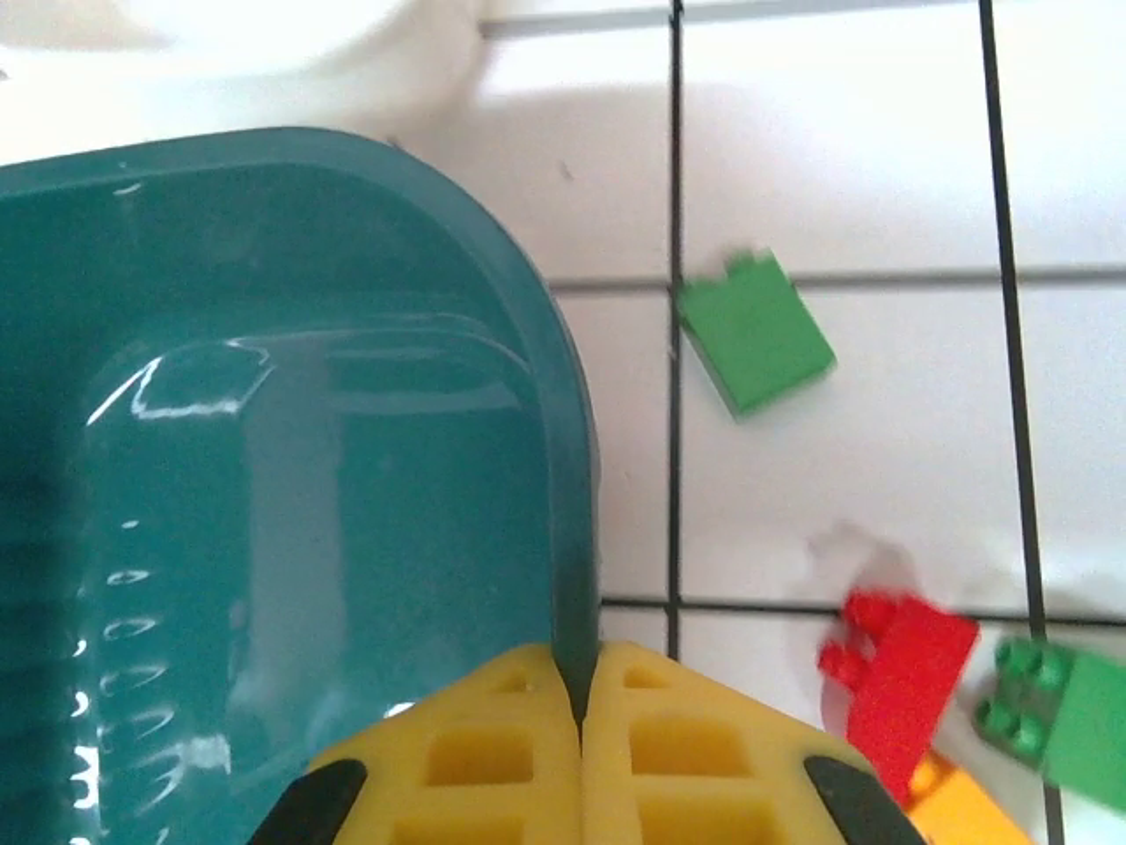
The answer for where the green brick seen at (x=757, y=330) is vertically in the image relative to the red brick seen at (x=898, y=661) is up.
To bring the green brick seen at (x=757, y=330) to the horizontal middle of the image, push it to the left.
